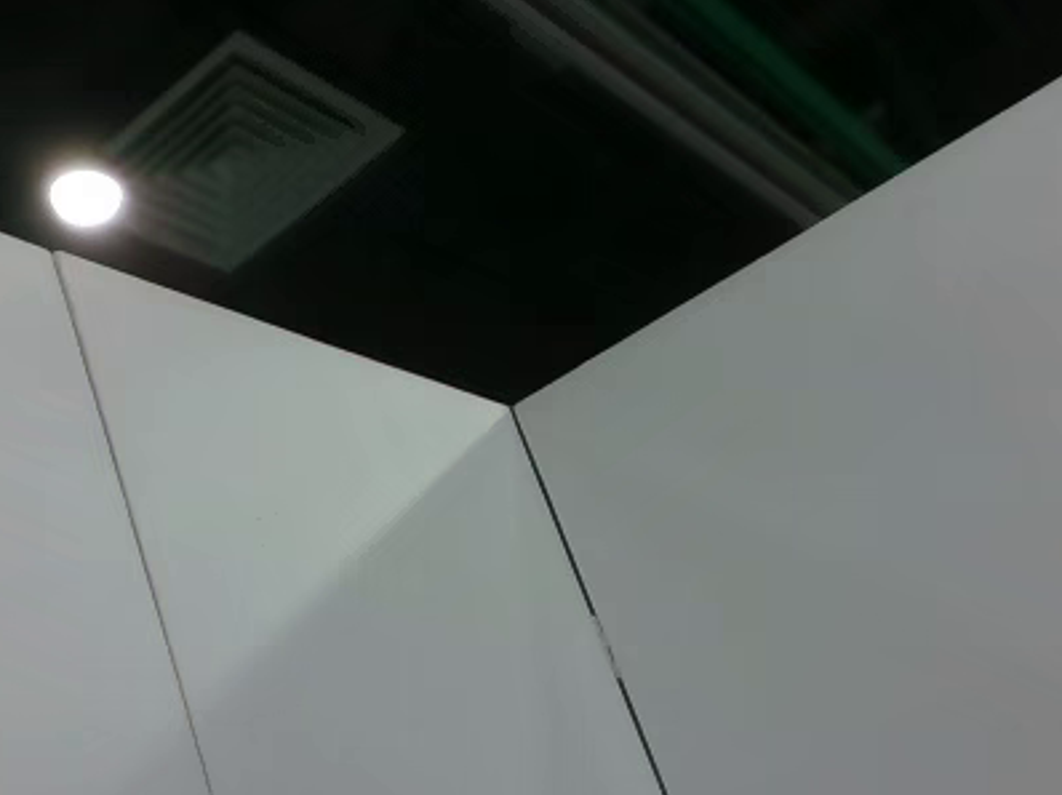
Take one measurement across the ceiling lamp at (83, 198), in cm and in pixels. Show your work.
True span ≈ 13.6 cm
Endpoints: (49, 198), (124, 198)
Span in pixels = 124 - 49 = 75 px
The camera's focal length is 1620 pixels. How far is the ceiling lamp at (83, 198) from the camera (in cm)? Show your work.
Depth = focal length * true span / span in pixels = 1620 * 13.6 / 75 = 293.8 cm
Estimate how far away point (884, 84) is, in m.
3.987
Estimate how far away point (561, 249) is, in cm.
370.8
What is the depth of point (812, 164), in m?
3.942
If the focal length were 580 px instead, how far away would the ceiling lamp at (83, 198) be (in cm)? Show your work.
Depth = focal length * true span / span in pixels = 580 * 13.6 / 75 = 105.2 cm
